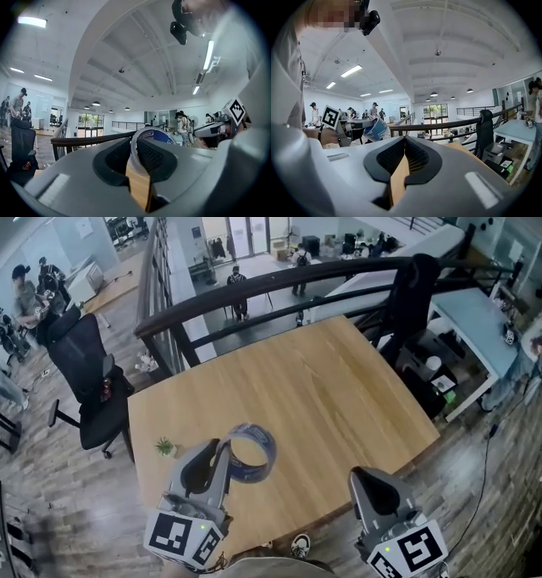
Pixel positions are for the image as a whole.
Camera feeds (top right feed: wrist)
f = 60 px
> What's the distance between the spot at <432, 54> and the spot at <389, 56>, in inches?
110.1
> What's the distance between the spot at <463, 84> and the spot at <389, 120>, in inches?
298.7
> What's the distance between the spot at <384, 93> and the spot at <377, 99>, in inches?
37.6
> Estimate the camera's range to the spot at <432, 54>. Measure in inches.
98.8
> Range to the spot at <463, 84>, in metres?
5.065
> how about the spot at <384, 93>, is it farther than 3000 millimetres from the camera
yes
